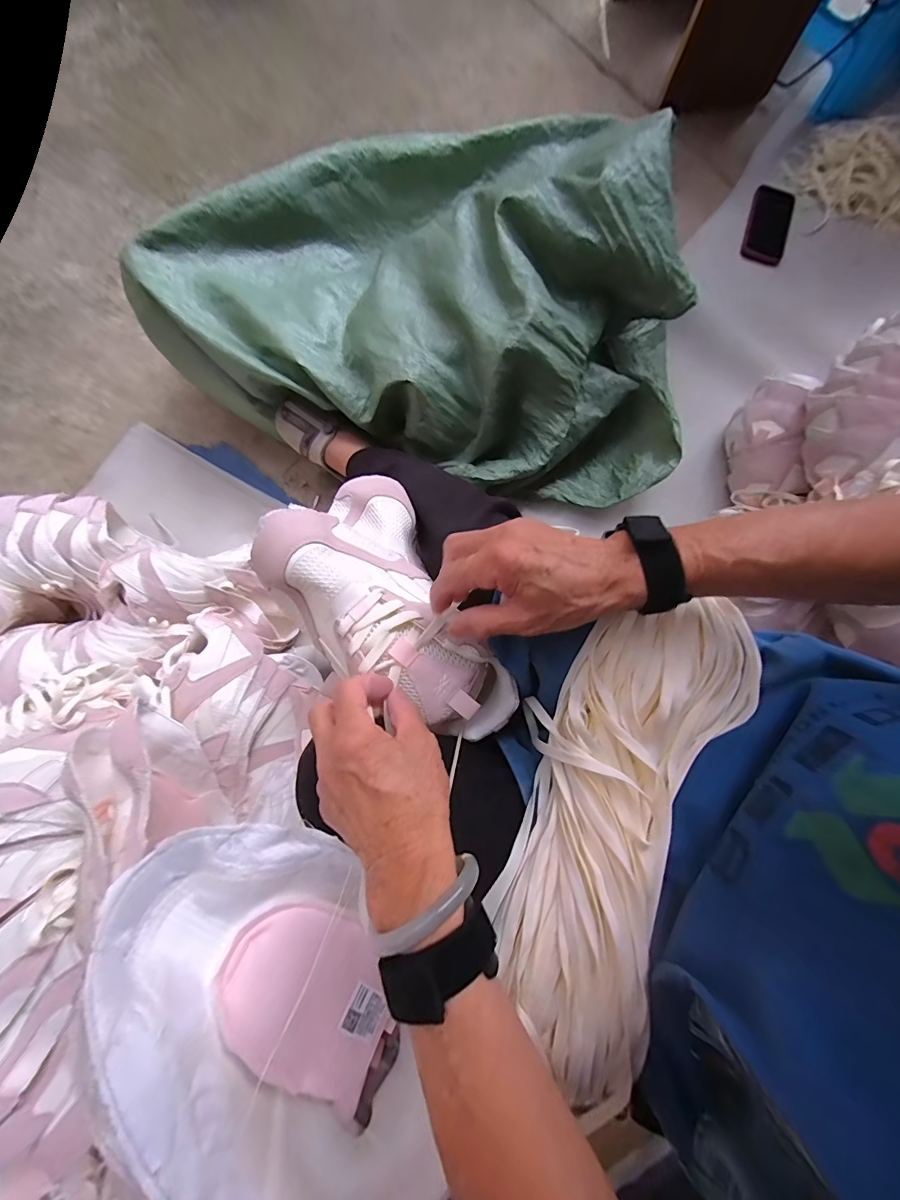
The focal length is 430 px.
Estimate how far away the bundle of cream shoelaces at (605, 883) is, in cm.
31.1
